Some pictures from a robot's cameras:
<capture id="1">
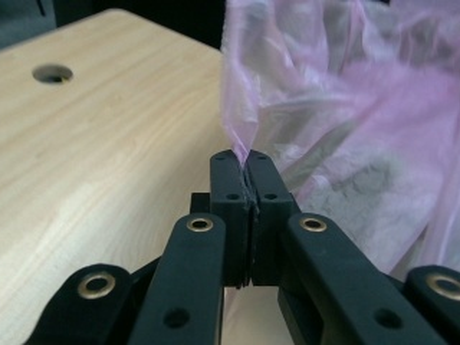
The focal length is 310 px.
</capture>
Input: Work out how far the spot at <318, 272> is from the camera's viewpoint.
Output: It's roughly 6.2 centimeters from the lens.
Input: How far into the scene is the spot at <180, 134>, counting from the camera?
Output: The camera is 38.7 centimeters from the spot at <180, 134>.
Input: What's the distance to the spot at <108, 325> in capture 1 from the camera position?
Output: 5.0 centimeters, roughly.
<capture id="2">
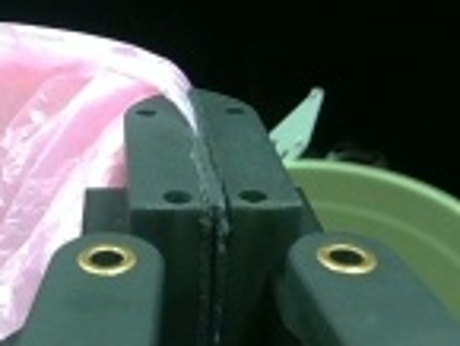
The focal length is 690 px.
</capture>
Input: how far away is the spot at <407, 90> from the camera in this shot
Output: Looks like 141.0 centimeters.
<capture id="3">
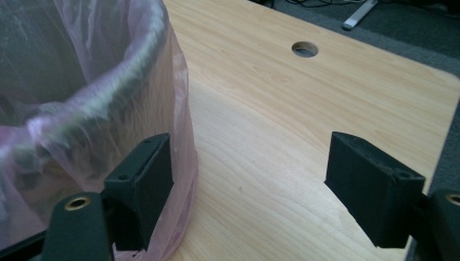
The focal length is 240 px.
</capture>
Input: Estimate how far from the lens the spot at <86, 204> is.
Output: That's 6.1 centimeters.
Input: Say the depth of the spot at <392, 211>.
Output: The camera is 6.7 centimeters from the spot at <392, 211>.
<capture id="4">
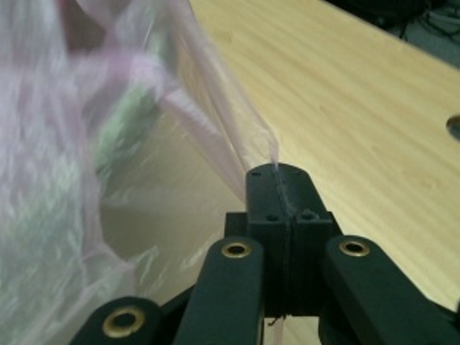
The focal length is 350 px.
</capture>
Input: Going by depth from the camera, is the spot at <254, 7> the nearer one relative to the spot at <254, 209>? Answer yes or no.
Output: no
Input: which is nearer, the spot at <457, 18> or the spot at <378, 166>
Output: The spot at <378, 166>, I think.
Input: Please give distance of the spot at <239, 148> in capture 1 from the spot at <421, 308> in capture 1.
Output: Around 7.9 centimeters, point to point.
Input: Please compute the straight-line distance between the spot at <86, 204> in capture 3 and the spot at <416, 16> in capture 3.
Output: Around 222.9 centimeters.
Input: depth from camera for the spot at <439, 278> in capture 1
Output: 6.4 centimeters, roughly.
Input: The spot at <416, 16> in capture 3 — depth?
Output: Estimated at 164.2 centimeters.
